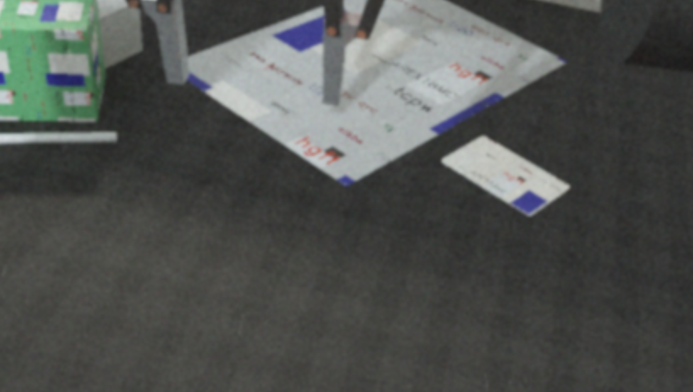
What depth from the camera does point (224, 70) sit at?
0.758 m

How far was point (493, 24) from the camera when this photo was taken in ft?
2.859

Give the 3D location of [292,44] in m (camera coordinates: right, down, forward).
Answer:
(-0.048, -0.134, 0.802)

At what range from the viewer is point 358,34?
0.447 m

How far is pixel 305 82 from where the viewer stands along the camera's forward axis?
0.755m

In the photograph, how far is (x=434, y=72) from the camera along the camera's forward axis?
0.788 meters

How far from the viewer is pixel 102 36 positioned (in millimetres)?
727

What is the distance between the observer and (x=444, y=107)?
2.439 feet

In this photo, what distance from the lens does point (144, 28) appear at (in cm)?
80.2

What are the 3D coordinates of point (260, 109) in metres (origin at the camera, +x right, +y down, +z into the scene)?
(-0.068, -0.068, 0.716)

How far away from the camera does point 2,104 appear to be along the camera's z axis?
666 mm
